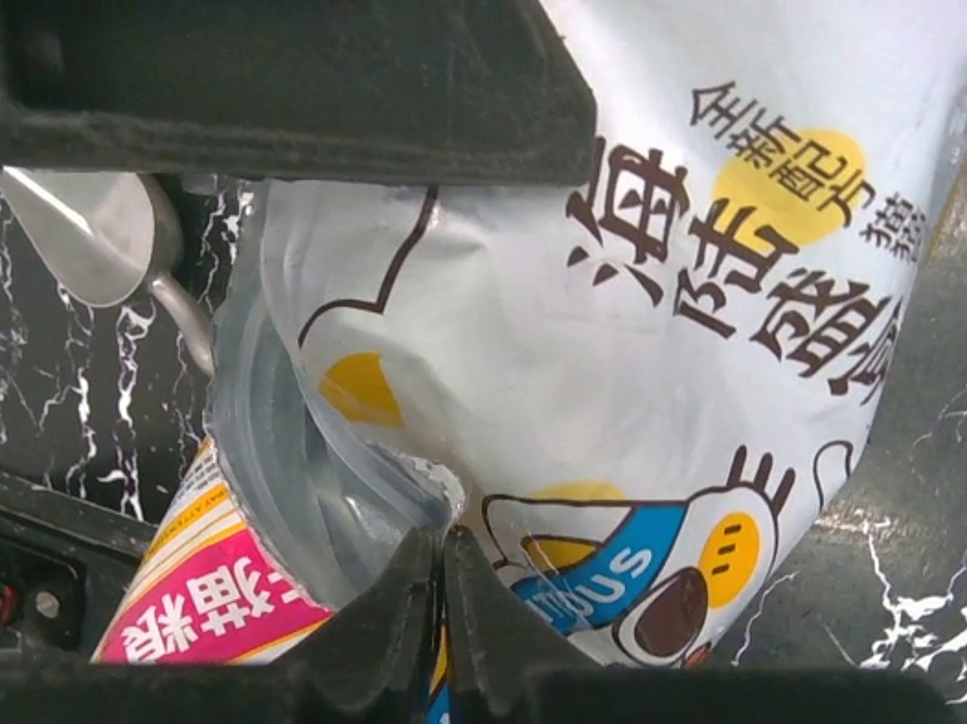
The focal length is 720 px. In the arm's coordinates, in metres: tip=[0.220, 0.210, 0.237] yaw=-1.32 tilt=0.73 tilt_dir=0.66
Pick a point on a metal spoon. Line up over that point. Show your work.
Metal spoon: at (103, 228)
Spot straight below the gripper: (597, 402)
Error right in the image ≈ -0.264 m
Error up in the image ≈ 0.088 m
Image right, in the arm's axes = (cos(yaw), sin(yaw)) = (cos(-1.32), sin(-1.32)) = (0.248, -0.969)
Image up, in the arm's axes = (-sin(yaw), cos(yaw)) = (0.969, 0.248)
Move = error right * image right + error up * image up = -0.264 * (0.248, -0.969) + 0.088 * (0.969, 0.248) = (0.020, 0.278) m
New position = tip + move = (0.220, 0.210) + (0.020, 0.278) = (0.240, 0.488) m
Distance to move = sqrt(0.020^2 + 0.278^2) = 0.279 m
Already lined up (within 0.02 m)? 0.279 >= 0.02, so no
